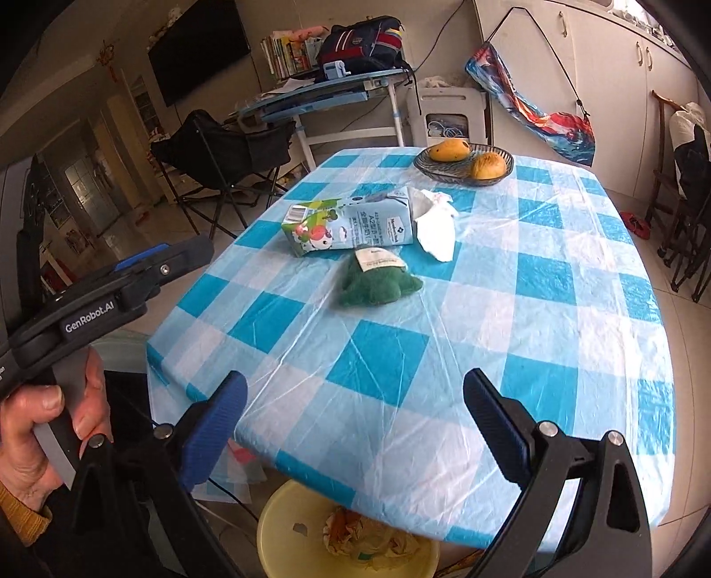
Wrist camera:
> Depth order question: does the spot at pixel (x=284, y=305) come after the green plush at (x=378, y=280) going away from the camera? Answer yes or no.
Yes.
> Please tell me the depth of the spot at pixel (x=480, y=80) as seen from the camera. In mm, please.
735mm.
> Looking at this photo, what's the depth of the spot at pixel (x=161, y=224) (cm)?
208.1cm.
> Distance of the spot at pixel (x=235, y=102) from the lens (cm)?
147.9cm.
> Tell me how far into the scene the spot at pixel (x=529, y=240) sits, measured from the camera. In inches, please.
8.7in.
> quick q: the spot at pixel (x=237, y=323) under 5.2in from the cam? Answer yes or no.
No.
